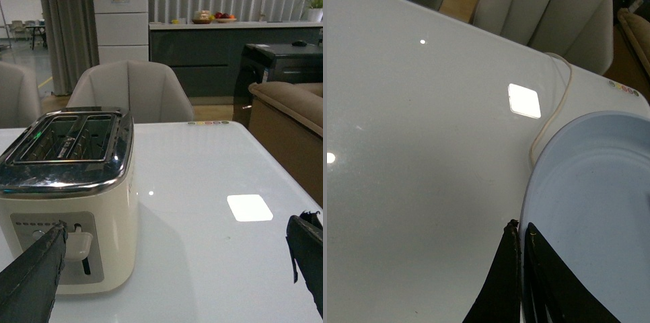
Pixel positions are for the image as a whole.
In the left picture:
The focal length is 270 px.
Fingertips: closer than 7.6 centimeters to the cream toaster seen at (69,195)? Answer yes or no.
No.
